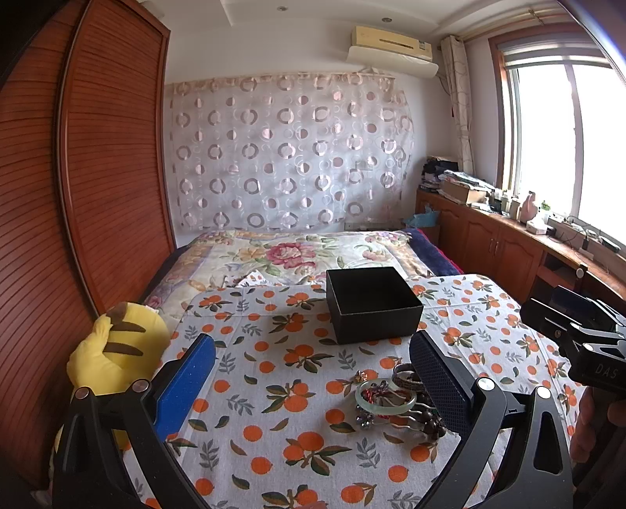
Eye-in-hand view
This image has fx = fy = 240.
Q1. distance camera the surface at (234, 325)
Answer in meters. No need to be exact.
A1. About 0.38 meters.

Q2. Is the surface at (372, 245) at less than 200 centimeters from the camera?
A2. yes

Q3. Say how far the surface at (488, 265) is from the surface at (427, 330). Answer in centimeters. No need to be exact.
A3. About 143 centimeters, straight-line.

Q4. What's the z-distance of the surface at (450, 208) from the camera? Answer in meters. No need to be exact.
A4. Roughly 1.72 meters from the viewpoint.

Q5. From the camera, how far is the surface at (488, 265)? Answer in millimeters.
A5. About 1345 millimeters.

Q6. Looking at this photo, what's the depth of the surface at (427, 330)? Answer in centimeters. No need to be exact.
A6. About 35 centimeters.

